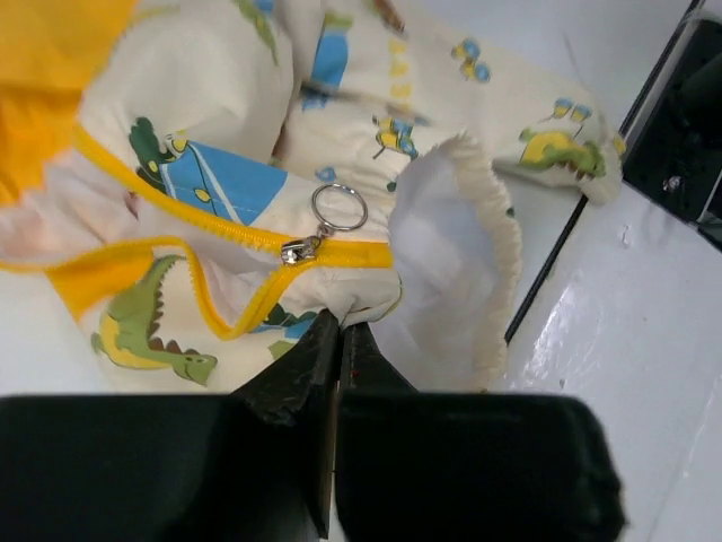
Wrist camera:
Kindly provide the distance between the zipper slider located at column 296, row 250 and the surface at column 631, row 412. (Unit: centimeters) ~29.4 cm
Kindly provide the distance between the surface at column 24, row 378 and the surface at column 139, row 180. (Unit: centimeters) ~20.0 cm
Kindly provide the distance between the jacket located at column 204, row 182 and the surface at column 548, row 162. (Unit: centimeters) ~23.9 cm
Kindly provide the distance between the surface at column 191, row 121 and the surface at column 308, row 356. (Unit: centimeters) ~12.7 cm
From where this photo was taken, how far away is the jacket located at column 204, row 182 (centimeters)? 15.3 cm, roughly.
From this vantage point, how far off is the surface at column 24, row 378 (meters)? Its depth is about 0.273 m.
